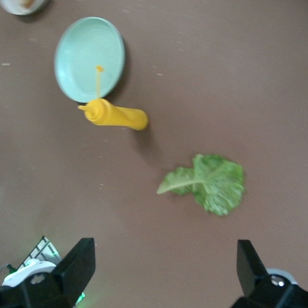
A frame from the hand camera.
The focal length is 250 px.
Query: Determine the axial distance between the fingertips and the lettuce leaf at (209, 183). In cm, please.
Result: 31.6
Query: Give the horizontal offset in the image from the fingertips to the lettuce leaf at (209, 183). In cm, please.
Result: right by 6.1
